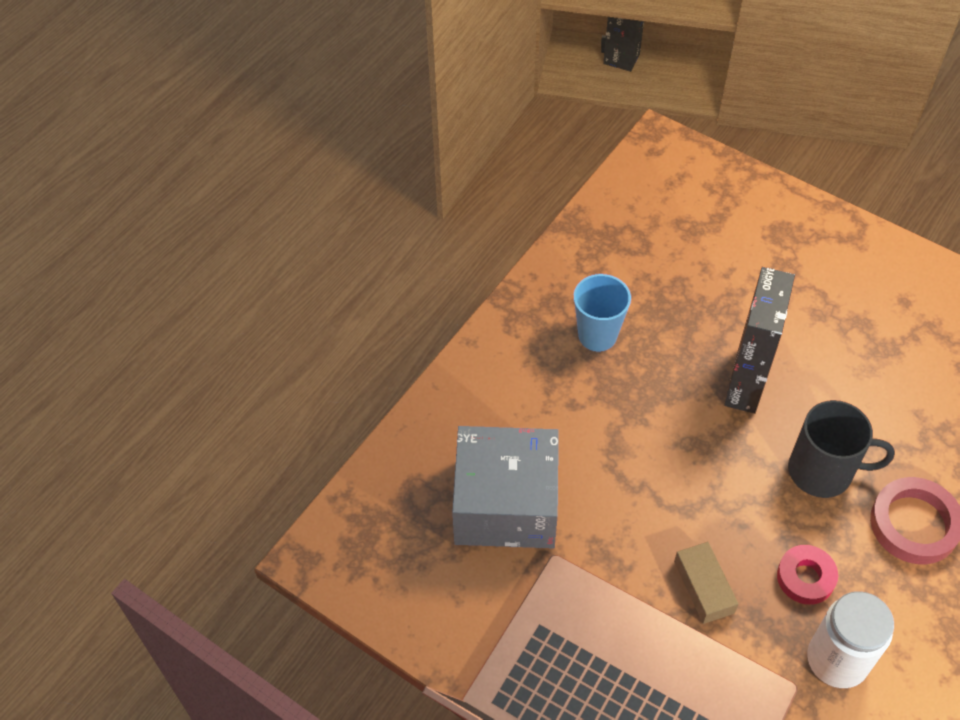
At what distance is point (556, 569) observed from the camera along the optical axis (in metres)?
1.528

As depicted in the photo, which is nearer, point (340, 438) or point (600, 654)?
point (600, 654)

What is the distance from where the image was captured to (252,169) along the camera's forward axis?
2902 millimetres

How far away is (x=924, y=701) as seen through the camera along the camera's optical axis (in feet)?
4.742

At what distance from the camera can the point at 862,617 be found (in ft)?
4.500

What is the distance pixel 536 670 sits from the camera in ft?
4.781

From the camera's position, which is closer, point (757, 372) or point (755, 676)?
point (755, 676)

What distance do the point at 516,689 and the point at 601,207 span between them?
0.750m

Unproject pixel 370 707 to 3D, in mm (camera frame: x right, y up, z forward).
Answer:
(-192, -609, 2197)

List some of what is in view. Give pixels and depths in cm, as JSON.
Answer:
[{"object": "box", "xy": [759, 339], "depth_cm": 152.9}, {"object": "cup", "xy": [600, 304], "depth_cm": 172.1}]

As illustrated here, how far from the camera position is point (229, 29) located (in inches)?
124.63

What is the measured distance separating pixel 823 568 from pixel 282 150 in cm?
182.4

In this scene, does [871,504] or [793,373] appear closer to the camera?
[871,504]

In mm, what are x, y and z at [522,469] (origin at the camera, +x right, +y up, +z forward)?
(52, -133, 1518)

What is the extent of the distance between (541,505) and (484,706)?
0.240 metres

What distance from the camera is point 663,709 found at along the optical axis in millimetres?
1431

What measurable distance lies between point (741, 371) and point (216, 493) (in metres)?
1.216

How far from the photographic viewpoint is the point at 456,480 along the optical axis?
4.957 ft
